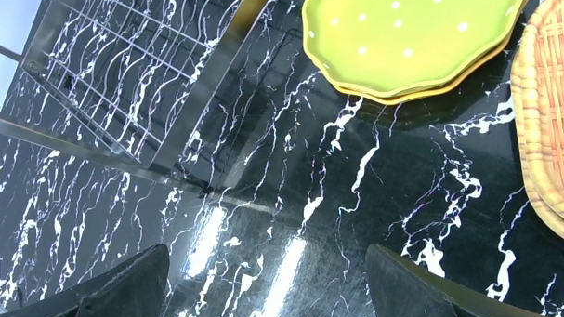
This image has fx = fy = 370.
### Side offset from my fingertips to the wicker plate at pixel (542, 52)?
Right 205 mm.

